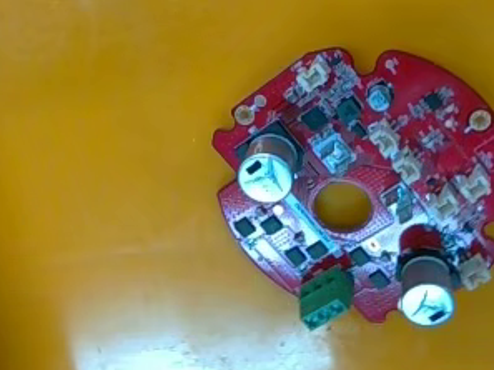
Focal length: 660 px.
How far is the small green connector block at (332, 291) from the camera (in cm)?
21.3
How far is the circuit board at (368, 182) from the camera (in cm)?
21.1
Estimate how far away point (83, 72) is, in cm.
19.9
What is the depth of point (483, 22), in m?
0.194
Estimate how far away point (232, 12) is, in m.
0.194
